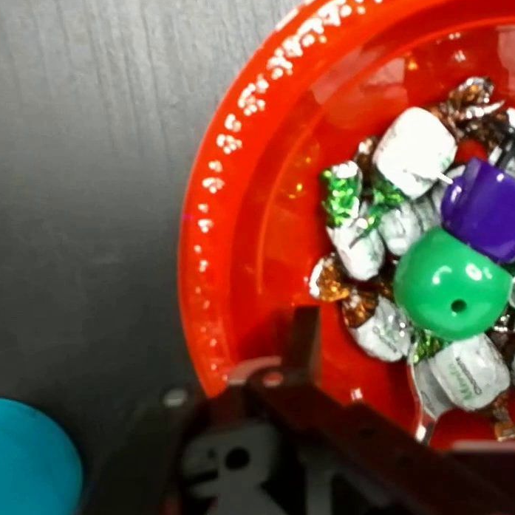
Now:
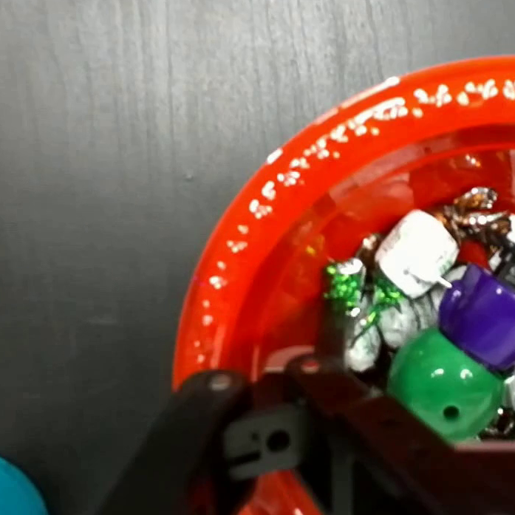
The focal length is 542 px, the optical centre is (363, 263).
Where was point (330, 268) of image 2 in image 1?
[326, 172]
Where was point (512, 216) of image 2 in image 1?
[509, 109]
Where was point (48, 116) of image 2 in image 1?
[24, 53]
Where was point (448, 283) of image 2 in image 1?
[449, 179]
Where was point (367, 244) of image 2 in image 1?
[363, 149]
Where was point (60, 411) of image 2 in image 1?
[78, 354]
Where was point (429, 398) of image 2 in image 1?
[436, 296]
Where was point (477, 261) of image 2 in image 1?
[477, 156]
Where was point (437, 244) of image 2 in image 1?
[436, 139]
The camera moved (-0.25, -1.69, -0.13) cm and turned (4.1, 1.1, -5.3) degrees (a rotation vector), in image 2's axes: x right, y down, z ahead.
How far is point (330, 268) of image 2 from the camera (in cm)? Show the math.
Same point in image 1: (326, 172)
Lens distortion: small
With the camera's turn undone = (326, 172) rotated by (-4.1, -1.1, 5.3) degrees = (323, 208)
Shift in y = 208 - 268 = -60 px
Pixels from centre = 208 - 263 = -55 px
Depth = (focal length × move down - pixels from centre × move ahead) / shift = (542 × (-1.69) - (-55) × (-0.13)) / (-60) = (-915.98 - 7.15) / (-60) = -923.13 / (-60) = 15.4 cm
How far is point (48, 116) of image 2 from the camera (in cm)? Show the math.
Same point in image 1: (24, 53)
Lens distortion: small
With the camera's turn undone = (24, 53) rotated by (-4.1, -1.1, 5.3) degrees = (38, 64)
Shift in y = 64 - 116 = -52 px
Pixels from centre = 64 - 263 = -199 px
Depth = (focal length × move down - pixels from centre × move ahead) / shift = (542 × (-1.69) - (-199) × (-0.13)) / (-52) = (-915.98 - 25.87) / (-52) = -941.85 / (-52) = 18.1 cm
